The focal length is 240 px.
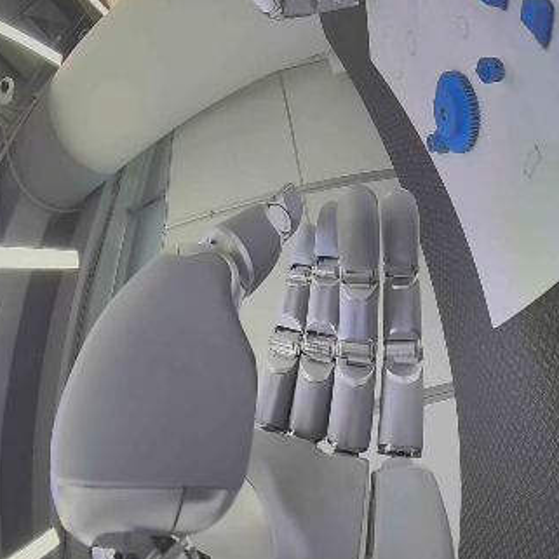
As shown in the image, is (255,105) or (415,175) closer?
(415,175)

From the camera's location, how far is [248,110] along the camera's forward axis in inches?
60.69

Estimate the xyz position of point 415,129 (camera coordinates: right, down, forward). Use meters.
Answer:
(0.188, -0.162, 0.278)

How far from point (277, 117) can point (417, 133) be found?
1.37 m

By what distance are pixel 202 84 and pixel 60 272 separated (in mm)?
1406

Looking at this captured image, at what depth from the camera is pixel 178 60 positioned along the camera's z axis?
1.04m

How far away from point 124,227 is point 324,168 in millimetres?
1731

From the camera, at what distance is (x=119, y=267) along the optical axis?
66.20 inches

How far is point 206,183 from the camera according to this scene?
1.41 metres

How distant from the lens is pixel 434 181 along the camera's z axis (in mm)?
275

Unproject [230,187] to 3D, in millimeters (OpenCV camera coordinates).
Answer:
(-280, -439, 1348)

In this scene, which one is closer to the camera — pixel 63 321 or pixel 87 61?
pixel 87 61

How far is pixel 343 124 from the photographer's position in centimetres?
130.8

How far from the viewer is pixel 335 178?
3.969 feet

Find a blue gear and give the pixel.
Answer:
(453, 107)

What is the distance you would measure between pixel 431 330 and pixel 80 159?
216.8 centimetres

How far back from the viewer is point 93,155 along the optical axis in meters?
1.24

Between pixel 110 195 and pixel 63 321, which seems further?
pixel 110 195
